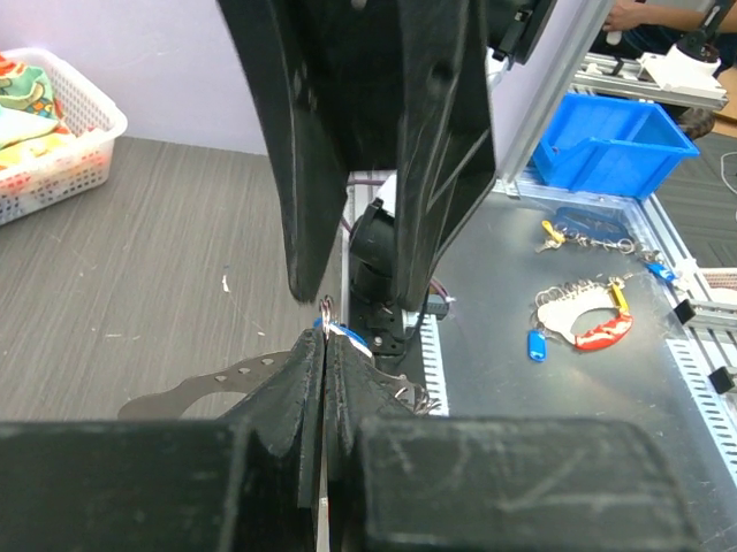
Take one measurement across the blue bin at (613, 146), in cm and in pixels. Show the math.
True size ≈ 18.0 cm
Edges: (611, 194), (623, 100)
Size in pixels = √((623 - 611)² + (194 - 100)²) = 95 px
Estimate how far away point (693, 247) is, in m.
2.196
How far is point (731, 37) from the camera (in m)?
1.201
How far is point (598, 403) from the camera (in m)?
0.613
